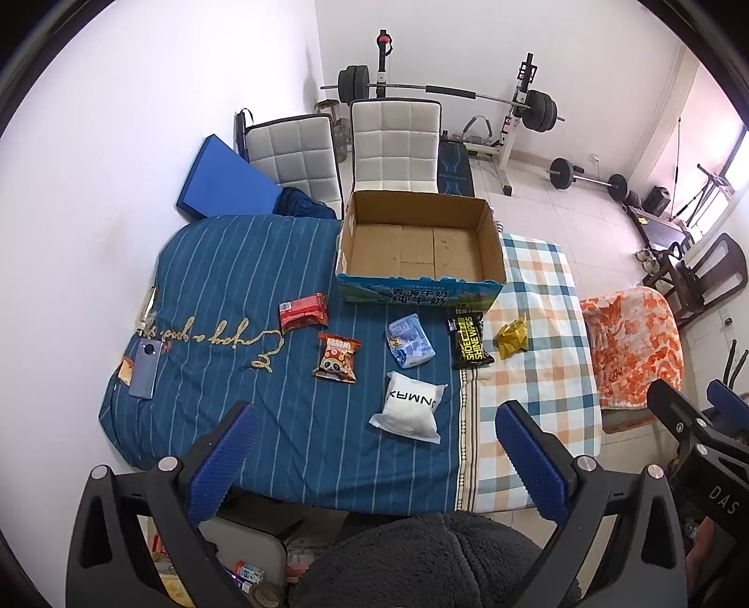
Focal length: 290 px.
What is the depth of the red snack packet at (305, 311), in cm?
64.6
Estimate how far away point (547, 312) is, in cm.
61.9
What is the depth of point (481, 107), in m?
1.698
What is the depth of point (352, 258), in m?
0.696
